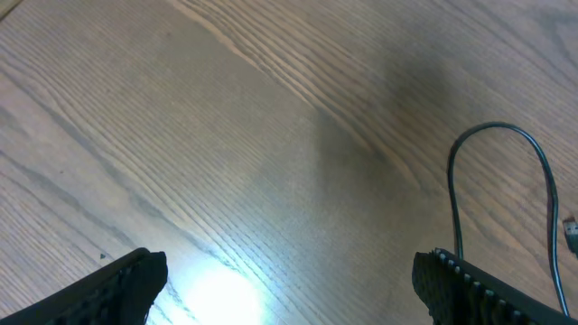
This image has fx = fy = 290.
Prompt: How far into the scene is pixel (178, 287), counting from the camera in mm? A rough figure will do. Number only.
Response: 297

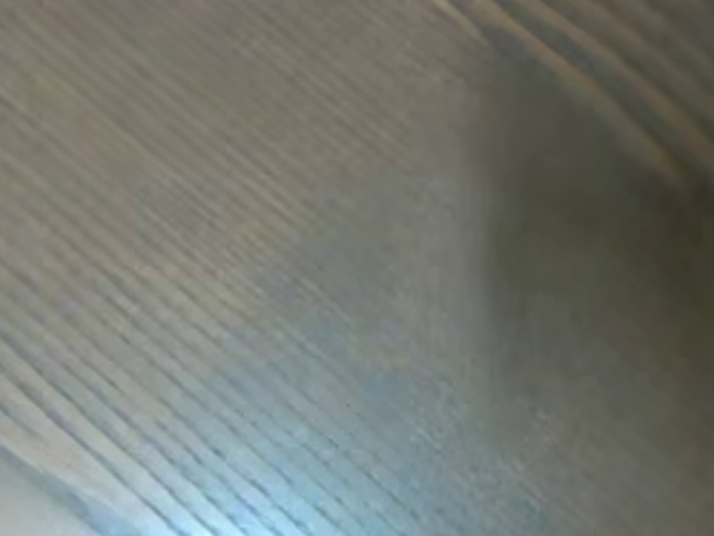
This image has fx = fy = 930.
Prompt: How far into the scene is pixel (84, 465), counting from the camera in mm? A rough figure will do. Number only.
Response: 289

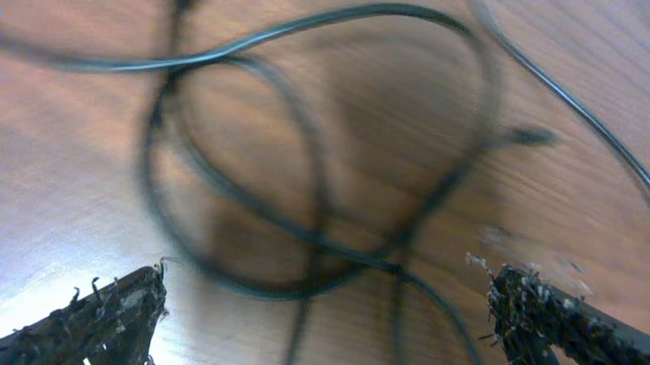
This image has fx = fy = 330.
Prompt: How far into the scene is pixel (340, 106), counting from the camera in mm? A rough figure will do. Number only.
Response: 173

